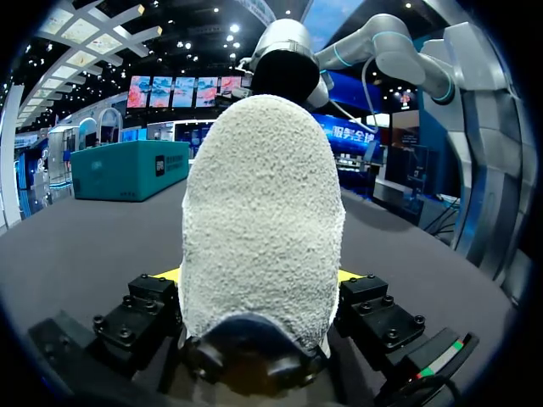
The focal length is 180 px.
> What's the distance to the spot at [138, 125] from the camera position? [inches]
152.2 in.
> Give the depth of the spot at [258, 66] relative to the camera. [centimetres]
14.5 cm.
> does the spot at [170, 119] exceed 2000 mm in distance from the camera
Yes.
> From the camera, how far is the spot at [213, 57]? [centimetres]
353.0 cm.
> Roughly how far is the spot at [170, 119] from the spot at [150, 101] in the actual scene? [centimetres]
96.1 cm.
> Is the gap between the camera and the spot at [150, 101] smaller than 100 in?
No.
